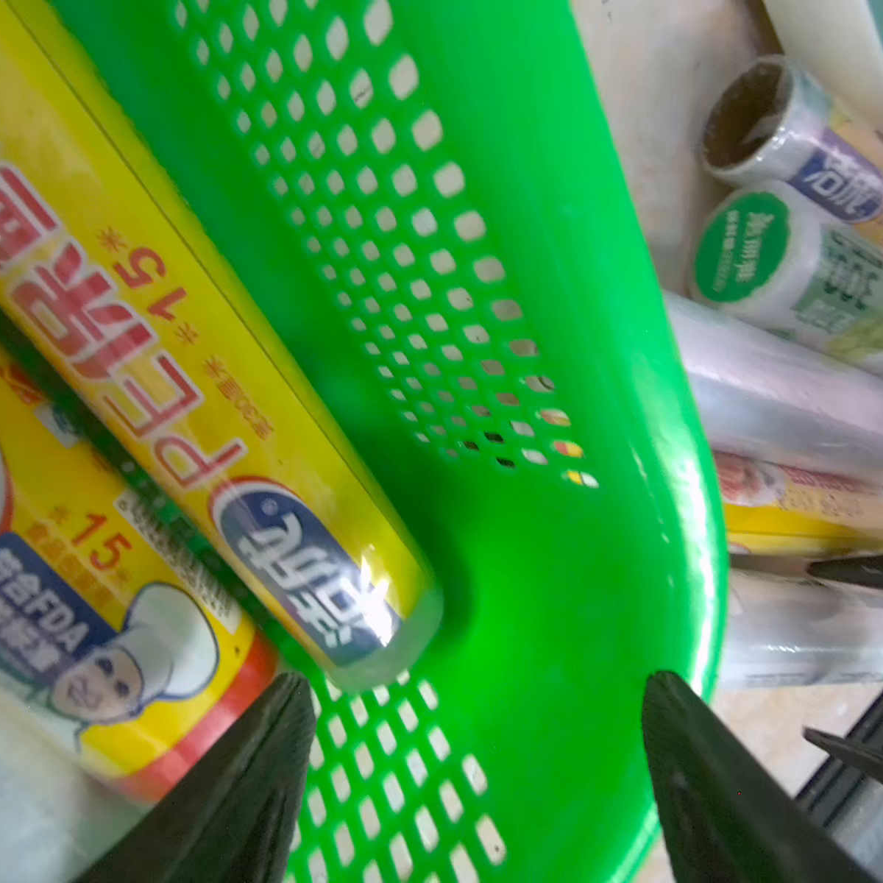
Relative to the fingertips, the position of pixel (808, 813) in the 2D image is lower.
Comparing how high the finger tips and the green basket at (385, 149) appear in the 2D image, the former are lower.
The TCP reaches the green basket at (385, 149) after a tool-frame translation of 0.016 m left, 0.089 m up and 0.040 m forward.
